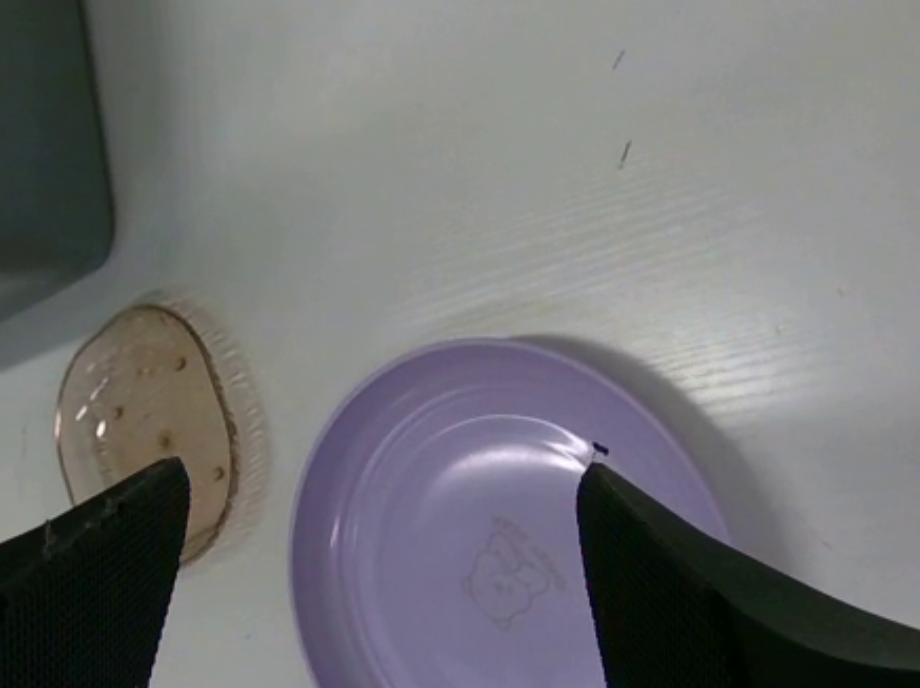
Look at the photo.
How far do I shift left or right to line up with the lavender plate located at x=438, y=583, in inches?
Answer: 0.6 in right
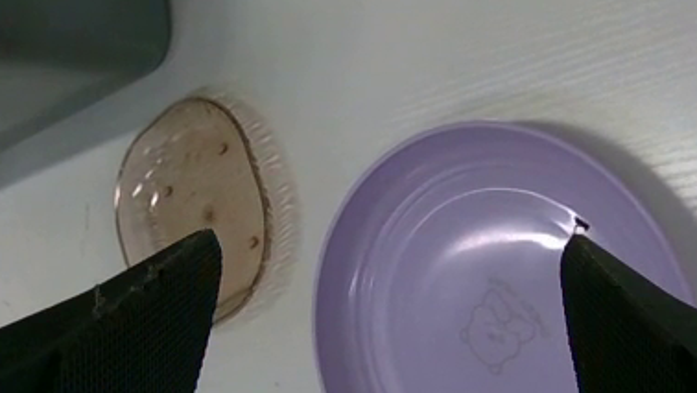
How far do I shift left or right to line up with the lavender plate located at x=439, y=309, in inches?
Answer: 0.7 in right
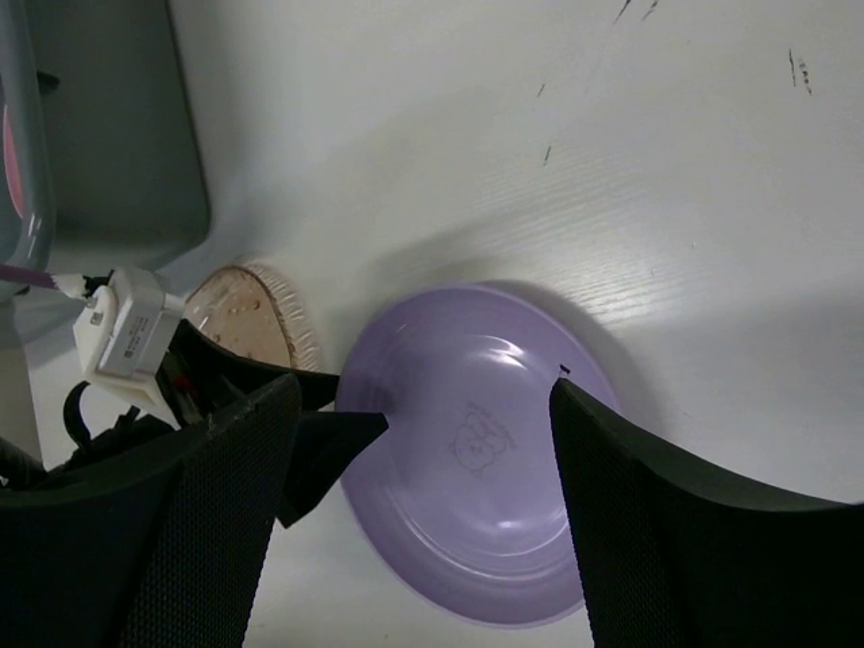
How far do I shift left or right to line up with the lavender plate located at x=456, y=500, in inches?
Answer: 0.5 in right
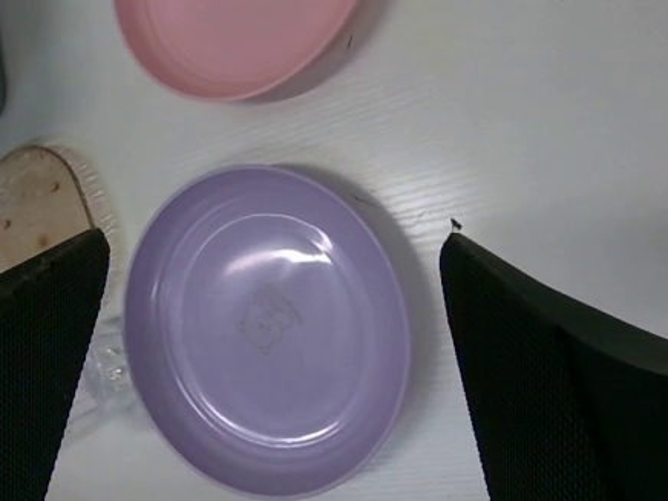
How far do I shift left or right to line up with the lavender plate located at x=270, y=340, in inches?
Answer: 0.4 in left
